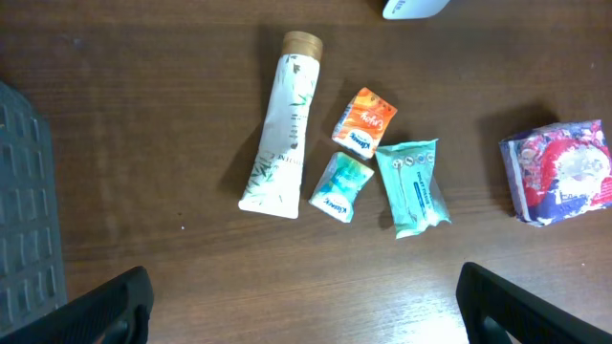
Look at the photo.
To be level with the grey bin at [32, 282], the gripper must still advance 4.9 inches.
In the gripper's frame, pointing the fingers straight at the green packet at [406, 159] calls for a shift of 4.9 inches right and 3.2 inches down.
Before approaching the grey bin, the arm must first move 9.2 inches left and 5.0 inches down.
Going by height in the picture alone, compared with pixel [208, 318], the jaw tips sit higher.
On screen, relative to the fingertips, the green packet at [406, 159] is higher.
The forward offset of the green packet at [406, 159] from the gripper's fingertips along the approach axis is 11.1 inches.
